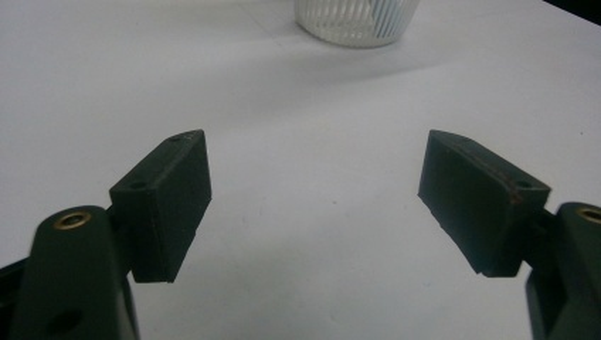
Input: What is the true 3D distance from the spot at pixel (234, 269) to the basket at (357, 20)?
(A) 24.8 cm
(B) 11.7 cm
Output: A
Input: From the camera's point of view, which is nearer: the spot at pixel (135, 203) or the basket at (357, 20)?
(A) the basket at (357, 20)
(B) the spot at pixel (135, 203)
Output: B
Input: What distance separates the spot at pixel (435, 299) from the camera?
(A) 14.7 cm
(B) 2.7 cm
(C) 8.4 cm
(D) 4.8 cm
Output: A
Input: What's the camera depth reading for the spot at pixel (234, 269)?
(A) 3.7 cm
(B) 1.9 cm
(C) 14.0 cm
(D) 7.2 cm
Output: C
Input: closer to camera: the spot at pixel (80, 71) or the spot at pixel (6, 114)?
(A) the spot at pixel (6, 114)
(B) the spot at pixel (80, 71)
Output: A
